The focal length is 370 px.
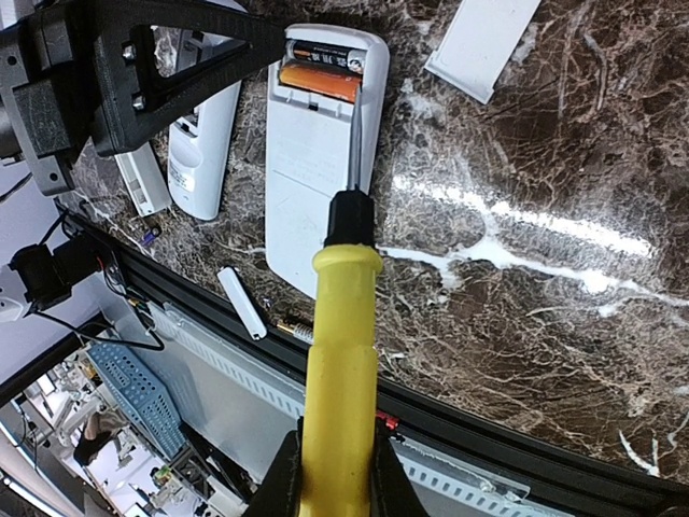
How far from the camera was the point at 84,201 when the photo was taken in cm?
43.6

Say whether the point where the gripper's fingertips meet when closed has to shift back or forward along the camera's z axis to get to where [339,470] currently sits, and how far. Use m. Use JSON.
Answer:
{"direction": "back", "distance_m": 0.022}

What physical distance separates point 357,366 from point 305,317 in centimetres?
16.7

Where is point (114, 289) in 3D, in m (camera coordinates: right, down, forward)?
(-0.321, 0.044, 0.474)

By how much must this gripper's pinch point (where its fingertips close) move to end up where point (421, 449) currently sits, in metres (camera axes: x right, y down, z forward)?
(0.064, 0.088, 0.148)

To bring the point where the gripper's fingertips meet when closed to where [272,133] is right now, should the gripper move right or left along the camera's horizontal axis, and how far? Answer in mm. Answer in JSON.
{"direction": "left", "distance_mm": 28}

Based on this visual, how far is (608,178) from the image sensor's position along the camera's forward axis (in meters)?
0.103

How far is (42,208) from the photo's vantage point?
55.4 centimetres

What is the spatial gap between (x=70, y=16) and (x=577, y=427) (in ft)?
0.934

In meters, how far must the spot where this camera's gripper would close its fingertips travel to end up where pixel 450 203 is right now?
0.104

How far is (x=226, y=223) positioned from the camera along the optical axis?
0.807 ft

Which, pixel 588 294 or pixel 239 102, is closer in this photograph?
pixel 588 294

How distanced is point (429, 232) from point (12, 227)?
2.399ft

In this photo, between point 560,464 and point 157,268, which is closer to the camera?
point 560,464

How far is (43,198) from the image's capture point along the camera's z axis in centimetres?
55.1

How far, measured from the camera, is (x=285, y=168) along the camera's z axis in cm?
16.6

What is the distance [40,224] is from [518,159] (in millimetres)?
774

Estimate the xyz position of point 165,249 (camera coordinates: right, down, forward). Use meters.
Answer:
(-0.162, -0.010, 0.329)

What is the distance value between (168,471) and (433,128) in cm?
347.6

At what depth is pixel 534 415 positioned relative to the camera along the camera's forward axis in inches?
6.80

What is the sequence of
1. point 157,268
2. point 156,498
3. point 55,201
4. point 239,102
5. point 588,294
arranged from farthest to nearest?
point 156,498 → point 55,201 → point 157,268 → point 239,102 → point 588,294

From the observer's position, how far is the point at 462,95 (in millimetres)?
121

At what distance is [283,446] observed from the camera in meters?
0.080

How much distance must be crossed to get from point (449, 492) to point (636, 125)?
0.294m

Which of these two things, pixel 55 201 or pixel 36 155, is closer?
pixel 36 155

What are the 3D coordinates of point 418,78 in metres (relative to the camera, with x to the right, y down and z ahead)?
(0.032, -0.069, 0.127)

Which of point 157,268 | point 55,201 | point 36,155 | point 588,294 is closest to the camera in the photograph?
point 36,155
